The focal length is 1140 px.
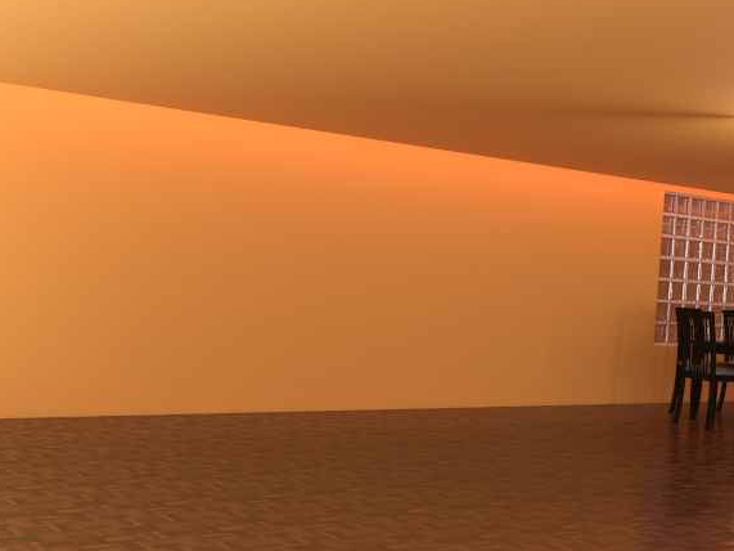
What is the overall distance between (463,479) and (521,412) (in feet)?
9.16

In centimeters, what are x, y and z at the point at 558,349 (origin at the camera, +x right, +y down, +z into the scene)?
(144, 55, 856)

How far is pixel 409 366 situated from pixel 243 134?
1978mm

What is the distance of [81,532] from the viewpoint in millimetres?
3791

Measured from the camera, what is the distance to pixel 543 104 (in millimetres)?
5056

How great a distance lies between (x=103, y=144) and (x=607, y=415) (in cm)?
406

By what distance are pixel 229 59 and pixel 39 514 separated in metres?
1.85

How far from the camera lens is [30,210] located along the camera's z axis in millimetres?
6112

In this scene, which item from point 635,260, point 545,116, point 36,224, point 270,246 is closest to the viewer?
point 545,116

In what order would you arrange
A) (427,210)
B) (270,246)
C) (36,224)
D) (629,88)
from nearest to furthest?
(629,88) → (36,224) → (270,246) → (427,210)

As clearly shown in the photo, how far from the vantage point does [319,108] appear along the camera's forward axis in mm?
5705

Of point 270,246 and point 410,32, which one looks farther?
point 270,246

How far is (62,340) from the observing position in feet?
20.5

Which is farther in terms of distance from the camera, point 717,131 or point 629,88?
point 717,131

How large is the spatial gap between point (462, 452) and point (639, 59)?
2.75 m

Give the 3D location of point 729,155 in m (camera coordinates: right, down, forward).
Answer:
(2.05, -0.68, 6.44)

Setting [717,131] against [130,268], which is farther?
[130,268]

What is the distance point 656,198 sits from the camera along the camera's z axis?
9.14m

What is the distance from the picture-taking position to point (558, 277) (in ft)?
28.0

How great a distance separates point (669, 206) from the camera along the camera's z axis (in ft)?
30.4

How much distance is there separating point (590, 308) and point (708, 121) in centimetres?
367

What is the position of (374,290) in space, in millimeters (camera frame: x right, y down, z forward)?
(51, 97, 7507)

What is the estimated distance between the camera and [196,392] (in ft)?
22.2
